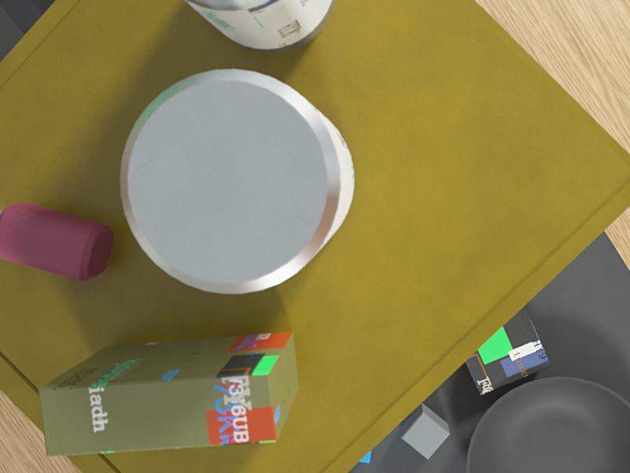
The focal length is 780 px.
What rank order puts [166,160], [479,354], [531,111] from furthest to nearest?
1. [479,354]
2. [531,111]
3. [166,160]

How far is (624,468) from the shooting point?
757 mm

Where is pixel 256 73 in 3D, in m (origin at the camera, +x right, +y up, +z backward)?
(-0.019, 0.053, -0.253)

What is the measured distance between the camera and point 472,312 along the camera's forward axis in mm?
359

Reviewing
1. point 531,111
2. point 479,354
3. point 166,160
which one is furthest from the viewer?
point 479,354

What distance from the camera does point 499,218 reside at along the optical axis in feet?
1.162

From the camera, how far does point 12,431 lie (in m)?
1.640

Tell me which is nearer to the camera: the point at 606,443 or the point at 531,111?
the point at 531,111

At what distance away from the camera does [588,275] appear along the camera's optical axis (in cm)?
75.9

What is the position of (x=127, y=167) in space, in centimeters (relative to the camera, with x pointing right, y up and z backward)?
(-6.1, 2.3, -25.6)

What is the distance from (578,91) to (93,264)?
4.300 feet

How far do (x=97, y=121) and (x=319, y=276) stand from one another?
0.128m

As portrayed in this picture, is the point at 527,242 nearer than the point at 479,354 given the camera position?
Yes

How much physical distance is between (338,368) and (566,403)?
18.58 inches

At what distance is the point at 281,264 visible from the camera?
25.3cm

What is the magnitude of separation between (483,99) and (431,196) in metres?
0.049

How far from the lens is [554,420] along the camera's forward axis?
76.9 cm

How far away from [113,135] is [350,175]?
0.123 meters

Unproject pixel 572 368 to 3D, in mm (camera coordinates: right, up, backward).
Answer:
(254, -130, -767)

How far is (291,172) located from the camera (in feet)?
0.822

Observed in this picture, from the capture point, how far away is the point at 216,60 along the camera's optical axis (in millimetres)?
360

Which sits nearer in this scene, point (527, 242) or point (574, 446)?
point (527, 242)

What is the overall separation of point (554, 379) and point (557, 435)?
0.242ft
